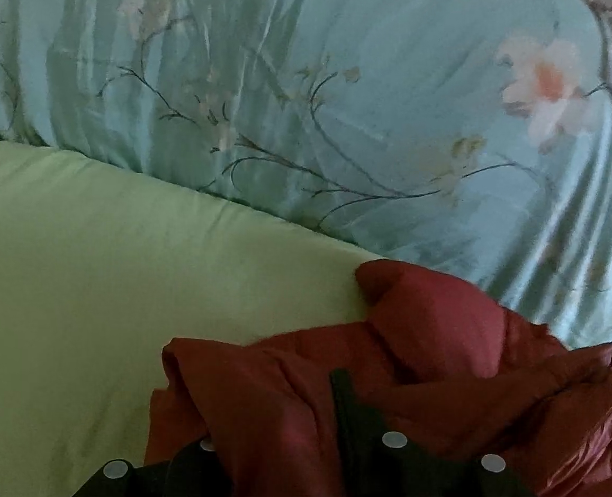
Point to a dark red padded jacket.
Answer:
(441, 388)

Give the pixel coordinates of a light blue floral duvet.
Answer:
[319, 119]

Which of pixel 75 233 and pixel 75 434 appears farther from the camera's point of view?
pixel 75 233

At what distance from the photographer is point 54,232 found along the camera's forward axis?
220 millimetres

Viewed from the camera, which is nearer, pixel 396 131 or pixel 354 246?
pixel 396 131

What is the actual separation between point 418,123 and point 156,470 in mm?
259

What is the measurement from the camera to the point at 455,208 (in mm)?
265

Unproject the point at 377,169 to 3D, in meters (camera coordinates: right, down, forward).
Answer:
(0.058, -0.065, 0.257)

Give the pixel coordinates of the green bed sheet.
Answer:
(27,304)

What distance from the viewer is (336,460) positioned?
0.07m

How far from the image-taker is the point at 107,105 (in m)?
0.26

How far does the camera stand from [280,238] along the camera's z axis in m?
0.30

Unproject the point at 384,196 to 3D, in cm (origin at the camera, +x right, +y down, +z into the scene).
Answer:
(6.6, -4.5, 27.0)

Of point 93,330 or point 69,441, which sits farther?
point 93,330

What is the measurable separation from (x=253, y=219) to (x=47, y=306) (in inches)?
7.70

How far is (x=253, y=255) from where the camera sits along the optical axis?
0.904 ft

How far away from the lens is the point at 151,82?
243 millimetres

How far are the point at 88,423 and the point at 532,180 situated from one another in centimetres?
38.6

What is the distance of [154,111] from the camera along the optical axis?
26.0 centimetres

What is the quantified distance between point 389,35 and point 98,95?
0.889 feet
